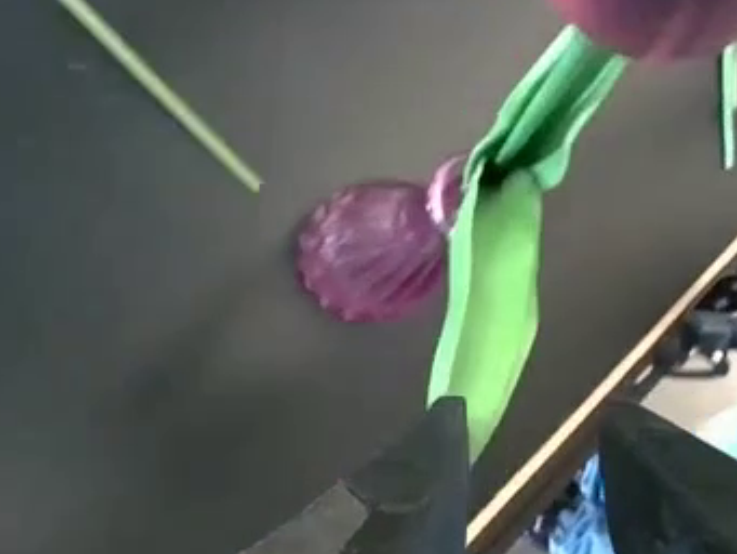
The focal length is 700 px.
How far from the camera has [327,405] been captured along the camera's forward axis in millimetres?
367

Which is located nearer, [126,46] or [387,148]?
[126,46]

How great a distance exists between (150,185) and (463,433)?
29.2 centimetres

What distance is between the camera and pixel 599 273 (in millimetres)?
416

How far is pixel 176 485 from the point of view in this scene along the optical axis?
1.134 ft

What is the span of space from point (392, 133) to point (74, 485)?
23.1 centimetres

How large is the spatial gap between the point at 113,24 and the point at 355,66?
0.380 ft

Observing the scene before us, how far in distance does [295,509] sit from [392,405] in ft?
0.235

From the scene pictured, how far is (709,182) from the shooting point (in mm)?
444

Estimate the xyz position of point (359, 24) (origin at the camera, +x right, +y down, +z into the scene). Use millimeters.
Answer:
(-3, -134, 383)

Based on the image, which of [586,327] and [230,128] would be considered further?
[586,327]

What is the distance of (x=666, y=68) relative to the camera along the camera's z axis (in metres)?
0.439

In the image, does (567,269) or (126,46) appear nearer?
(126,46)

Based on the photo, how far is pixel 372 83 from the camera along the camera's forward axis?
15.09 inches

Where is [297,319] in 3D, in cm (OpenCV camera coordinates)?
(-3.5, 2.2, 36.5)

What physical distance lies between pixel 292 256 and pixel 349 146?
6.6 cm

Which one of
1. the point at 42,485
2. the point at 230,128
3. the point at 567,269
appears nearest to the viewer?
the point at 42,485

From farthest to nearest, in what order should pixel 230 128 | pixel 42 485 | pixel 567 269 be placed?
pixel 567 269 > pixel 230 128 > pixel 42 485

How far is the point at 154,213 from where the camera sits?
0.351m

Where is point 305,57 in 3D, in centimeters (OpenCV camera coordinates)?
(-3.1, -11.3, 37.5)

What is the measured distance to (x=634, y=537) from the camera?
0.269ft

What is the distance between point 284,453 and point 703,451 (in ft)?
0.986

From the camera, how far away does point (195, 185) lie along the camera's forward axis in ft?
1.169
